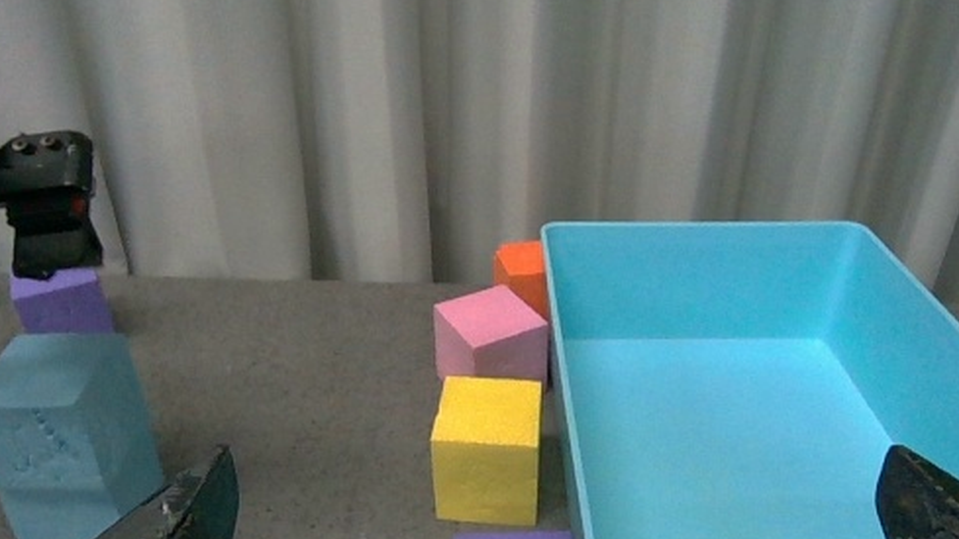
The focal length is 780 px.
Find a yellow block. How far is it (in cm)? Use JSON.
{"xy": [487, 428], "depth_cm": 43.5}
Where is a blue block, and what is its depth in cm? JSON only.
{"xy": [55, 418], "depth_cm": 38.5}
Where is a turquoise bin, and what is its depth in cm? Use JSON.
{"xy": [744, 365], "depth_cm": 59.5}
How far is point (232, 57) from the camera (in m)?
0.613
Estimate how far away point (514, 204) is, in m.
0.700
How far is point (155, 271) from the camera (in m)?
0.738
